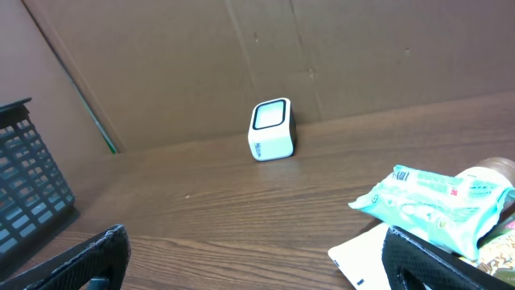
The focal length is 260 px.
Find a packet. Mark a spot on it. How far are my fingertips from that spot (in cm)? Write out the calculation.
Where the fingertips would meet: at (254, 239), depth ≈ 9.5 cm
Packet: at (446, 208), depth ≈ 23.0 cm
Ahead = object depth − fingertip depth = 23.0 − 9.5 = 13.5 cm
Right of the fingertips ≈ 17.0 cm
Down from the fingertips ≈ 2.2 cm
Distance = √(ahead² + right² + down²) = √(13.5² + 17.0² + 2.2²) = 21.8 cm
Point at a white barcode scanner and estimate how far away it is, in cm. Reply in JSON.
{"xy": [272, 129], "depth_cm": 53.1}
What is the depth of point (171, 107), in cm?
81.3
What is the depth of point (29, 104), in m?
0.874
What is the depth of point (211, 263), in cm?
34.7
